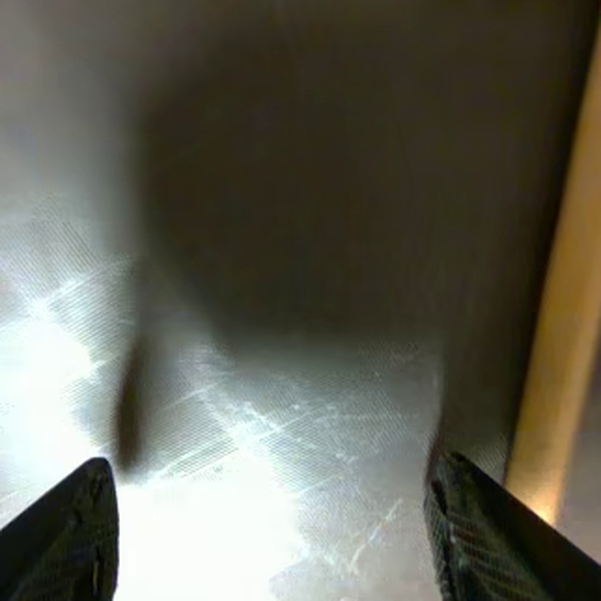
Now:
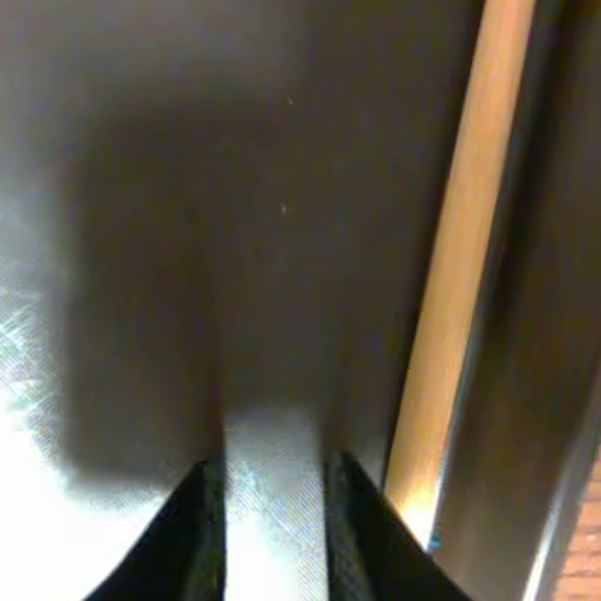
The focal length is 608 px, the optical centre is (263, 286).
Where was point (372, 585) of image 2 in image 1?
on the gripper
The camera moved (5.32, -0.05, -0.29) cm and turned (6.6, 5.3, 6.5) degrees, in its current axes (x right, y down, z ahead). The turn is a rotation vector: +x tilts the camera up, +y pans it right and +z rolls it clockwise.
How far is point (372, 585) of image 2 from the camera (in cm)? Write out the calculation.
Match in image 1: it moves with the camera, so can't triangulate
Depth ≈ 6.1 cm
